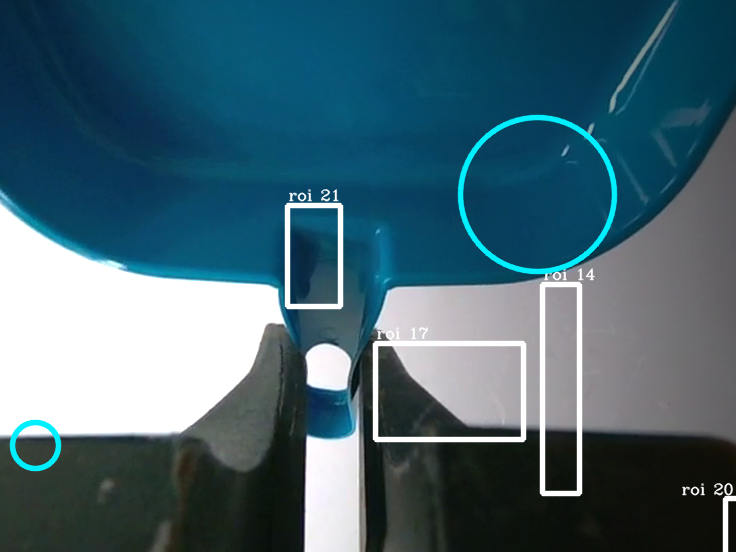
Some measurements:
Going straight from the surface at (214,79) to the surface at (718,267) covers 51 centimeters.
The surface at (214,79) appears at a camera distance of 10 centimeters.
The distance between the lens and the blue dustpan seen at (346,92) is 11 centimeters.
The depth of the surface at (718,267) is 49 centimeters.
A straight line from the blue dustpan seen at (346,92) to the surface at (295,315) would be 5 centimeters long.
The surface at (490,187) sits 11 centimeters from the camera.
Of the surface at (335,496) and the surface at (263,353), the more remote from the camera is the surface at (335,496).
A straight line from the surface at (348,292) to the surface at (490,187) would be 4 centimeters long.
